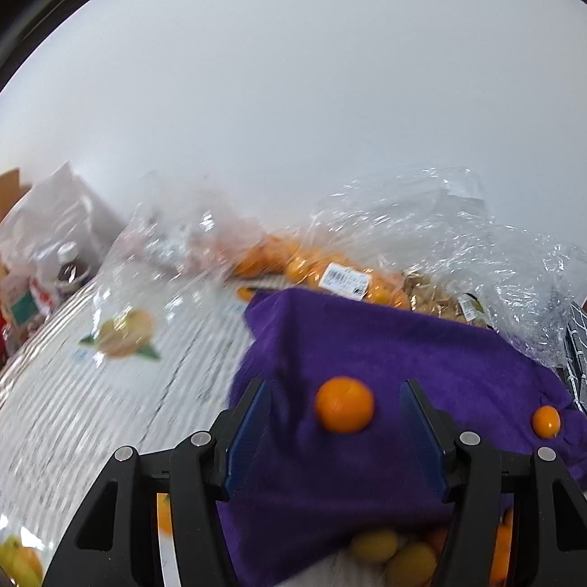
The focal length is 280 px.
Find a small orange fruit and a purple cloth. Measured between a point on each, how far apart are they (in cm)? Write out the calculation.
Small orange fruit: at (343, 400), depth ≈ 17.5 cm
Purple cloth: at (315, 486), depth ≈ 14.3 cm
Gap across the image ≈ 5.0 cm
Depth gap = 17.5 - 14.3 = 3.2 cm
Total distance = √(gap across the image² + depth gap²) = √(5.0² + 3.2²) = 5.9 cm
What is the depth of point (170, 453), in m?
0.06
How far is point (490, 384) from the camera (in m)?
0.27
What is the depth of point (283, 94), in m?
0.30
